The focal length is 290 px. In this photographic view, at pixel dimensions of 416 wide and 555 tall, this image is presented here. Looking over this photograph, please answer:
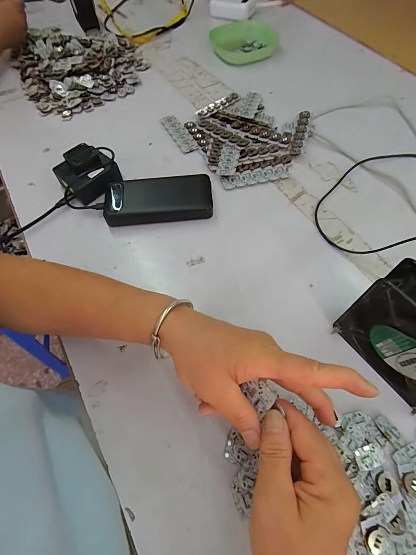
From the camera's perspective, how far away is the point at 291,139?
508 mm

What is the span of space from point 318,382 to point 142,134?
505 mm

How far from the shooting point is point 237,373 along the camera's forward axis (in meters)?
0.214

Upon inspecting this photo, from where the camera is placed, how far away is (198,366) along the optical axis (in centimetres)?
21.8

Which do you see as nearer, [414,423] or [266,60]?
[414,423]

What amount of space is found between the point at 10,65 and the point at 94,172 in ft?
1.538

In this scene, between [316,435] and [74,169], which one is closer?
[316,435]

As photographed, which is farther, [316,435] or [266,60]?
[266,60]

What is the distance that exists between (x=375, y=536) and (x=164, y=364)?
0.237 meters

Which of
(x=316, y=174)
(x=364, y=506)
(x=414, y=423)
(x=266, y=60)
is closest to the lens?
(x=364, y=506)

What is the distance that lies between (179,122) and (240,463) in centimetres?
53.6

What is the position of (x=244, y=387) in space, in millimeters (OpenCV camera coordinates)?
(29, 89, 234)

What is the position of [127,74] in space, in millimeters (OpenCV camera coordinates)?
(-169, -428, 612)

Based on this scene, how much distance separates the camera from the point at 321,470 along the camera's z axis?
0.620ft

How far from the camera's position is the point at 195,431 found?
0.298m

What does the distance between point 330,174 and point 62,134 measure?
1.582 ft

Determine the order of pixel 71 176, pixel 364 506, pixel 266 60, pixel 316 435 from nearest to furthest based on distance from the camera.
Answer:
pixel 316 435 < pixel 364 506 < pixel 71 176 < pixel 266 60

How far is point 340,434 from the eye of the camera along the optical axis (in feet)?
0.925

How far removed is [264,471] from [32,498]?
16.0 centimetres

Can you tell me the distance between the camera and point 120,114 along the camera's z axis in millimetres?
565

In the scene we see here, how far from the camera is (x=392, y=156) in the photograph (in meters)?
0.483

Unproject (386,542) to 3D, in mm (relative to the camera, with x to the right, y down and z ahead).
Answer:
(150, 222, 243)

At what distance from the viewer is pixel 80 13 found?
713mm
